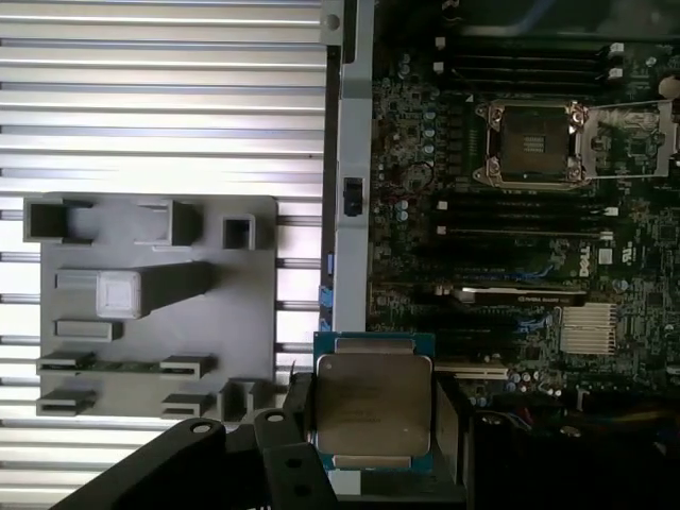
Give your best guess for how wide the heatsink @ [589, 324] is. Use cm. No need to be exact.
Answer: 5
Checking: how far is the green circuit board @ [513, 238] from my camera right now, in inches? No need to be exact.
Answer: 14
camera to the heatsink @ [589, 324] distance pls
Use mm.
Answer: 363
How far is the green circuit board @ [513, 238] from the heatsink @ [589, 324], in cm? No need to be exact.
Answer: 10
